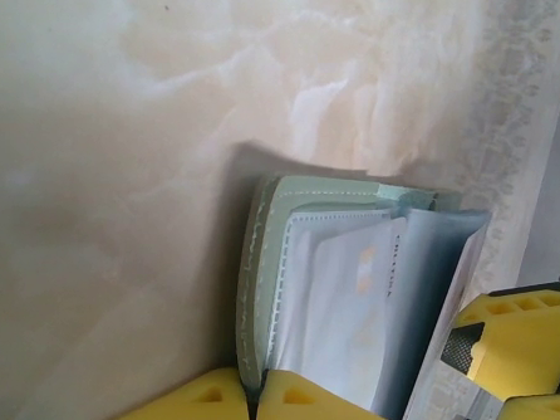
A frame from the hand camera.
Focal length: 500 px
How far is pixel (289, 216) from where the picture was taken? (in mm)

Roughly 92 millimetres from the viewpoint.

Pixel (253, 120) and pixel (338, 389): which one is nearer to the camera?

Pixel (253, 120), by the look of it.

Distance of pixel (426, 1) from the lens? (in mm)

It's roughly 138 millimetres from the lens.

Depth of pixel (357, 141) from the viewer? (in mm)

Maybe 121 millimetres.

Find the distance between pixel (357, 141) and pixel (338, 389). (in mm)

roughly 64 millimetres

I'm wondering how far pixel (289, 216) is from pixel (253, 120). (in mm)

It's about 19 millimetres.

